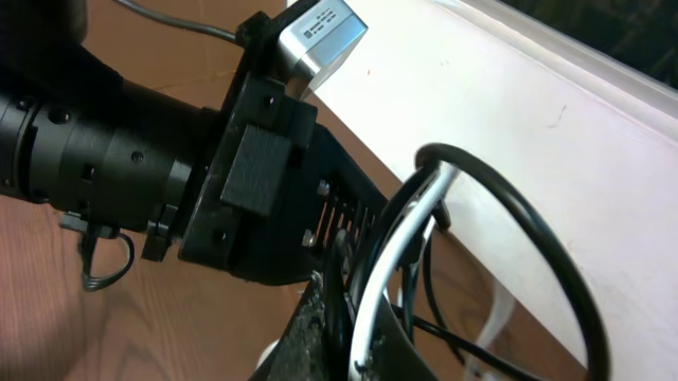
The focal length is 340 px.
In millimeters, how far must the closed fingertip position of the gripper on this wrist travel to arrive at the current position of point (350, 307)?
21

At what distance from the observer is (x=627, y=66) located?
0.402 m

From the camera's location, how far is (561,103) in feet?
1.437

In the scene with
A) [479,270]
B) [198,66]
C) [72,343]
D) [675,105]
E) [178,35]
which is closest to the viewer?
[675,105]

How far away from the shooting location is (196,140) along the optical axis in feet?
0.422

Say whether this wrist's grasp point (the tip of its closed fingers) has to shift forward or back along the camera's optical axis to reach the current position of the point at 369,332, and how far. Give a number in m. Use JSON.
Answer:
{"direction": "back", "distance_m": 0.026}

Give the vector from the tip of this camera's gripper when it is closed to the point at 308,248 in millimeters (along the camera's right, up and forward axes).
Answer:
(-11, 10, 47)

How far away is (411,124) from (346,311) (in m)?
0.636

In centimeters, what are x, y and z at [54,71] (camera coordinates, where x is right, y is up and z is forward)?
(-9.1, 3.8, 11.0)

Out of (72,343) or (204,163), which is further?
(72,343)

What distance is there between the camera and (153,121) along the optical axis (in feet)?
0.413

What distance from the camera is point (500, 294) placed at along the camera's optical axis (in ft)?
2.007

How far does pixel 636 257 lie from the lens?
0.431 meters

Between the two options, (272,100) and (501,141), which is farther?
(501,141)

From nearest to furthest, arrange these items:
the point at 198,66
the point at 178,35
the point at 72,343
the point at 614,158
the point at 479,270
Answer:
the point at 614,158
the point at 72,343
the point at 479,270
the point at 178,35
the point at 198,66

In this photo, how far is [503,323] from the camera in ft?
1.890

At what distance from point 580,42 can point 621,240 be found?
25.9cm

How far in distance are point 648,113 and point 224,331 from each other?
0.601m

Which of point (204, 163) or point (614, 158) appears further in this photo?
point (614, 158)

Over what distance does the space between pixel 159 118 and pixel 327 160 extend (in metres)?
0.066

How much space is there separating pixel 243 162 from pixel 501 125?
1.637 ft

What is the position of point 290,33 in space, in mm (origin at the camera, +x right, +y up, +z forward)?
(-19, 67, 148)

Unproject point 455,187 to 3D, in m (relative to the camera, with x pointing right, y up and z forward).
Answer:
(0.222, 0.002, 0.639)

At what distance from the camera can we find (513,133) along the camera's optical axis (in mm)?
507

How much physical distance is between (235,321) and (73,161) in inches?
17.97

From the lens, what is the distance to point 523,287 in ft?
1.928

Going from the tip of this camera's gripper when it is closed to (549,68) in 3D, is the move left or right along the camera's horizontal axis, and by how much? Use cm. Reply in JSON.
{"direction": "right", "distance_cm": 27.3}
